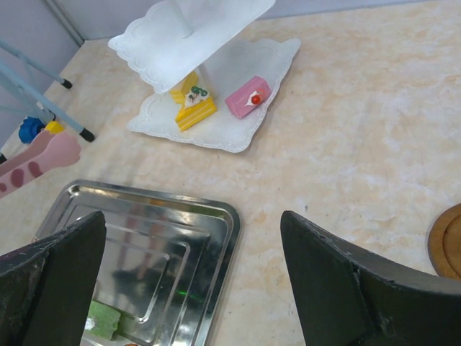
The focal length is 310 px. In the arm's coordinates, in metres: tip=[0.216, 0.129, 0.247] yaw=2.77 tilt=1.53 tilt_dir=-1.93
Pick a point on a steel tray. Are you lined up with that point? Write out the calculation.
Steel tray: pixel (172, 231)
Where the gripper would land if it went straight down: (279, 324)
Error right in the picture ≈ -0.129 m
Error up in the picture ≈ 0.131 m
Picture right, in the arm's axes = (cos(yaw), sin(yaw)) = (cos(2.77), sin(2.77)) = (-0.932, 0.363)
Picture up, in the arm's axes = (-sin(yaw), cos(yaw)) = (-0.363, -0.932)
Move = error right × picture right + error up × picture up = -0.129 × (-0.932, 0.363) + 0.131 × (-0.363, -0.932) = (0.073, -0.169) m
Target = tip + move = (0.216, 0.129) + (0.073, -0.169) = (0.289, -0.040) m
Distance to move = √(0.073² + (-0.169)²) = 0.184 m
Lined up (within 0.02 m)? 0.184 ≥ 0.02, so no
